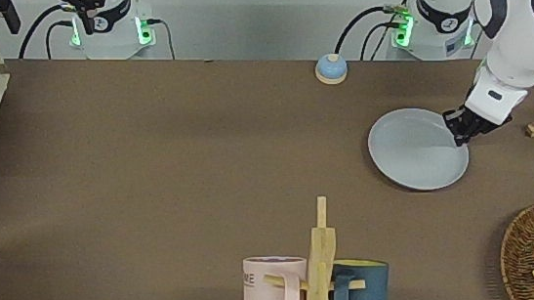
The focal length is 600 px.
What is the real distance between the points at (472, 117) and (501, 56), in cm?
16.2
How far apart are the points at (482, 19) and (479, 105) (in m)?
0.132
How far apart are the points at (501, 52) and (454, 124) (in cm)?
17.9
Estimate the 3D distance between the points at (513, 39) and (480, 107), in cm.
11.3
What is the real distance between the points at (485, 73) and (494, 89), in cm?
2.9
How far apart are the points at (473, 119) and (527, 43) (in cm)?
21.5
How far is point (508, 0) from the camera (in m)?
0.876
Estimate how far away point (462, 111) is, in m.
1.036
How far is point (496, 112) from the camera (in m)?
0.917
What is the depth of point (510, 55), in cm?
87.7
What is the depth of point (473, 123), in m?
1.041
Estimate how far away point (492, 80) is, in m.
0.928
